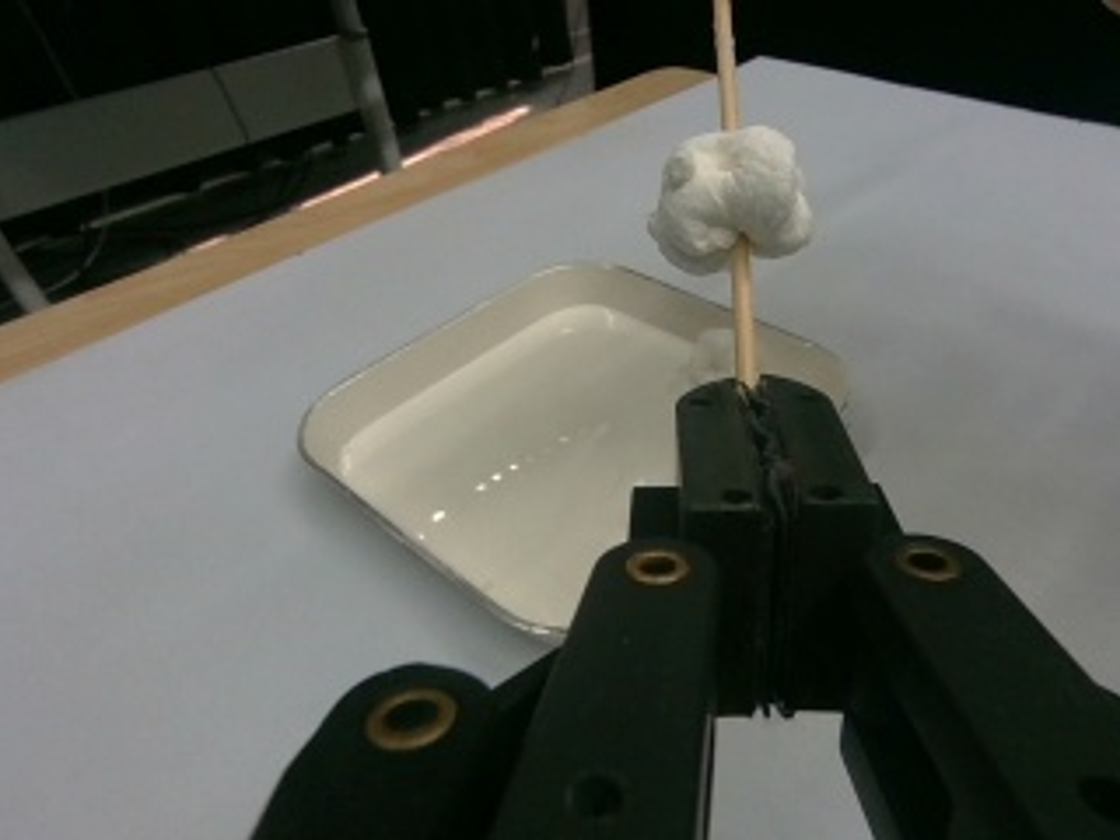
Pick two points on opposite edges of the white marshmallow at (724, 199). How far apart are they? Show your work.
Real size: about 2.3 cm
Edge pixels: (709, 133), (734, 239)
Size in pixels = sqrt((734 - 709)^2 + (239 - 133)^2) = 109 px
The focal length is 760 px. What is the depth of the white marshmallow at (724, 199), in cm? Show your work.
Depth = focal length * real size / size in pixels = 760 * 2.3 / 109 = 16.0 cm
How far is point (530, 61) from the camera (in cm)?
240.3
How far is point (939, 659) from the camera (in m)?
0.06
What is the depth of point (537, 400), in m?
0.29
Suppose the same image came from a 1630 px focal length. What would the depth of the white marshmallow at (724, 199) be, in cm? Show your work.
Depth = focal length * real size / size in pixels = 1630 * 2.3 / 109 = 34.4 cm
